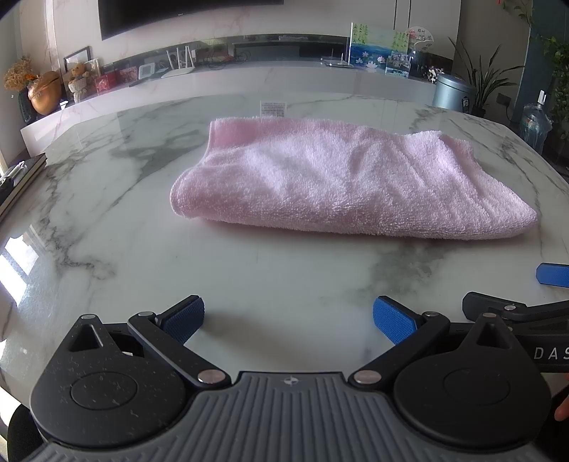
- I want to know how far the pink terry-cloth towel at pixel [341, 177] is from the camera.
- ~198 mm
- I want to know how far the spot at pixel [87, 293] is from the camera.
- ~148 mm
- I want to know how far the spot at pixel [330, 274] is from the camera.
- ~167 mm
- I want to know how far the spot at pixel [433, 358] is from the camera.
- ~60 mm
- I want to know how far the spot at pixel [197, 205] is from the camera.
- ~170 mm
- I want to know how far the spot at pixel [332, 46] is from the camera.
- ~1329 mm
